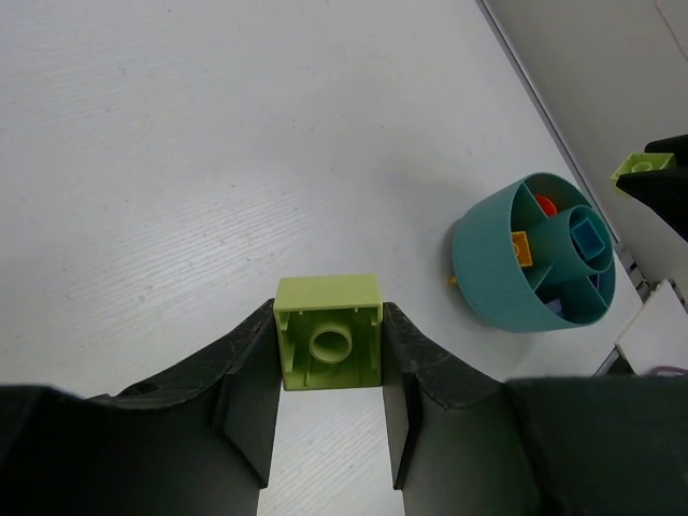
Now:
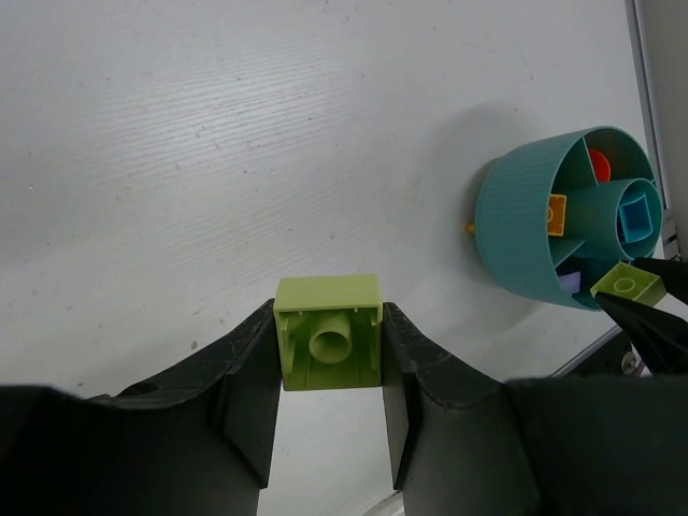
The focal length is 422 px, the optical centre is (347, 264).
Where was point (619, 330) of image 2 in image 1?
[616, 356]
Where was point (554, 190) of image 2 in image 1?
[513, 228]
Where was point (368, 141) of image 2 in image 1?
[348, 220]
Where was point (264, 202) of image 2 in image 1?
[269, 283]
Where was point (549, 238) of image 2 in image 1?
[522, 268]
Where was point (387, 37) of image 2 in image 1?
[346, 138]
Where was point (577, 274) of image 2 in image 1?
[557, 301]
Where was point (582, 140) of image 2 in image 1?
[523, 185]
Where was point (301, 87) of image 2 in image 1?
[285, 185]
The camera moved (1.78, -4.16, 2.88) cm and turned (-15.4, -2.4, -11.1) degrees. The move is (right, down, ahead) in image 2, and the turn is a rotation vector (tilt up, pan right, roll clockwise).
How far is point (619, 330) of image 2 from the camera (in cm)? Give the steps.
In image 1: (616, 356)
Lens distortion: small
Corrected for the turn = (616, 356) rotated by (15.4, 2.4, 11.1) degrees = (619, 294)
Shift in y = 294 − 330 = -36 px
Pixels from centre = 294 − 264 = 30 px
Depth = (focal length × move down − pixels from centre × move ahead) ÷ shift = (422 × (-4.16) − 30 × 2.88) ÷ (-36) = (-1755.52 − 86.4) ÷ (-36) = -1841.92 ÷ (-36) = 51.2 cm
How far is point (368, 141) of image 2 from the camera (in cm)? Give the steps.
In image 1: (348, 220)
Lens distortion: small
Corrected for the turn = (348, 220) rotated by (15.4, 2.4, 11.1) degrees = (387, 103)
Shift in y = 103 − 141 = -38 px
Pixels from centre = 103 − 264 = -161 px
Depth = (focal length × move down − pixels from centre × move ahead) ÷ shift = (422 × (-4.16) − (-161) × 2.88) ÷ (-38) = (-1755.52 − (-463.68)) ÷ (-38) = -1291.84 ÷ (-38) = 34.0 cm
